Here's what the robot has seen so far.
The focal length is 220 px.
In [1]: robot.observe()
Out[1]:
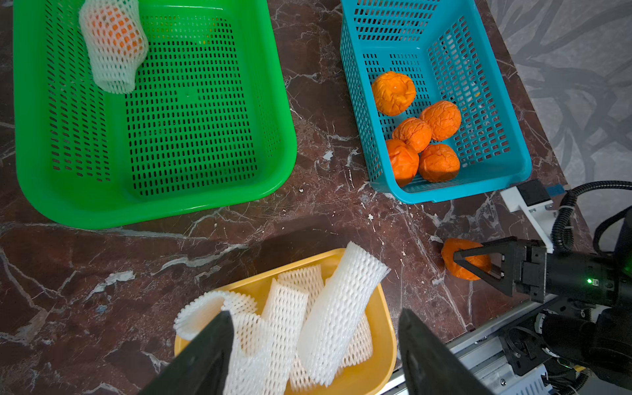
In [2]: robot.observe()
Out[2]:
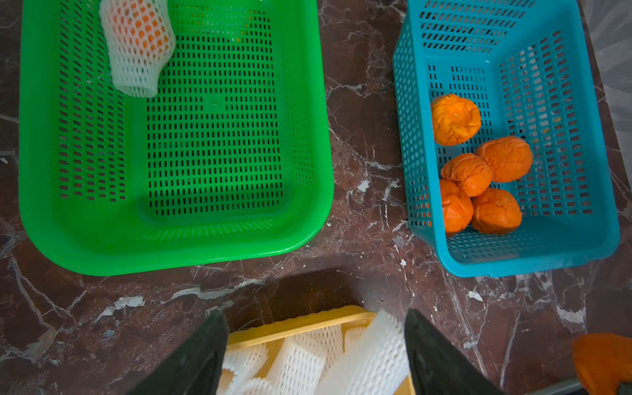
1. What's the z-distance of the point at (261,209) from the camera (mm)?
303
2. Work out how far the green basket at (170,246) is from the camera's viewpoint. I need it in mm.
209
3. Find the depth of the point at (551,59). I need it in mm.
330
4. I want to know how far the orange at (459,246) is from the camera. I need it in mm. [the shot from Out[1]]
364
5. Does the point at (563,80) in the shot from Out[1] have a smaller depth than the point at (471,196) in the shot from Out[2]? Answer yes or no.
no
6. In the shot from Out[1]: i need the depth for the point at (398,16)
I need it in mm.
415
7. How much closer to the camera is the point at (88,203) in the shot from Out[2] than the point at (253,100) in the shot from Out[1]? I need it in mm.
146
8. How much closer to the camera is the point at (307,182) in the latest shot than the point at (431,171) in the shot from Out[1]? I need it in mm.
119
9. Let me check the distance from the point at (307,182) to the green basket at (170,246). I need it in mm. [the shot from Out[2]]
149
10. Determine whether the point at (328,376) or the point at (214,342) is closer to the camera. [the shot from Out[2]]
point at (214,342)
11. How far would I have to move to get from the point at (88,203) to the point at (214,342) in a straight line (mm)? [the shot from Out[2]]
234
